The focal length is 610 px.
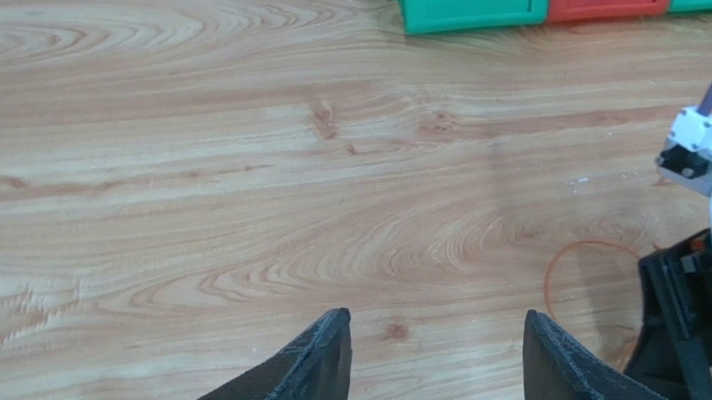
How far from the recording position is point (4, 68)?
0.470m

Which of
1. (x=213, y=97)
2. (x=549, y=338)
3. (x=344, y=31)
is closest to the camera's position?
(x=549, y=338)

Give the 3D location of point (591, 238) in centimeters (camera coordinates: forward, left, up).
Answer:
(45.4, -18.4, -3.0)

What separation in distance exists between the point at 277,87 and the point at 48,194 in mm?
174

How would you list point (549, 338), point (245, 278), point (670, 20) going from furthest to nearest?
point (670, 20)
point (245, 278)
point (549, 338)

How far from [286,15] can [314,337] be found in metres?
0.430

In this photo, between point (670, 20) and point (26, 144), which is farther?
point (670, 20)

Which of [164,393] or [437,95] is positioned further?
[437,95]

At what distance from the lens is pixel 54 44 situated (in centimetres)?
48.2

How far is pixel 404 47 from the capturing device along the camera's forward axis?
0.509 m

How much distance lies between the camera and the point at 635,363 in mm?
350

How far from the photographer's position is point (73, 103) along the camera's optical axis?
0.464 meters

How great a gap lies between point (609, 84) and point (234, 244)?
34.2 centimetres

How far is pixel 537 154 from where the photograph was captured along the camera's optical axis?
48.0cm

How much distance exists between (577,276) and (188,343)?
280 mm

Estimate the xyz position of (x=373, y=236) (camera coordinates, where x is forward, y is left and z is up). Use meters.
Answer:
(0.441, -0.014, -0.027)

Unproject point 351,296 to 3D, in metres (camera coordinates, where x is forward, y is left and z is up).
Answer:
(0.422, 0.002, -0.068)

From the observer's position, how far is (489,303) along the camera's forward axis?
1.401ft

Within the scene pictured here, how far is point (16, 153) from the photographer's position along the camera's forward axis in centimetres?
44.6

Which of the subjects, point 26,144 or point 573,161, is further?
point 573,161

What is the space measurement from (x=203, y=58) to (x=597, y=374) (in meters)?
0.442

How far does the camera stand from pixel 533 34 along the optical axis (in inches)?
20.76

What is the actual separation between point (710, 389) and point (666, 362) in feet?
0.091
